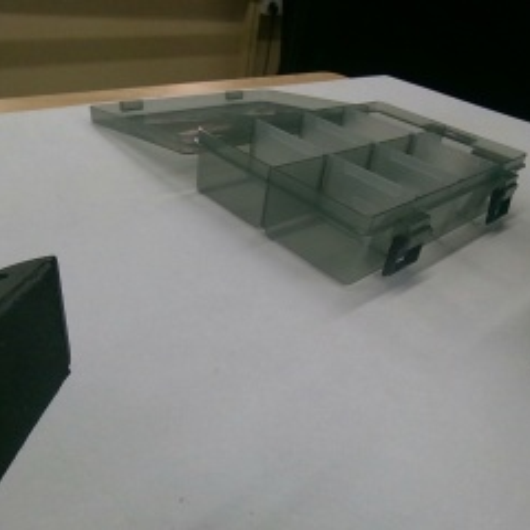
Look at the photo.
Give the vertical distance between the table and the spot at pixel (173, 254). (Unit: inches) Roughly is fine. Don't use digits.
Zero inches
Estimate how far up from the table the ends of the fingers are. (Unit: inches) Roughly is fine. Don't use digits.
Three inches
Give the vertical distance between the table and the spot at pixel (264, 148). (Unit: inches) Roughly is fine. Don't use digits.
One inch
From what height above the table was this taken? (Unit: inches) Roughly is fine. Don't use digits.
Five inches
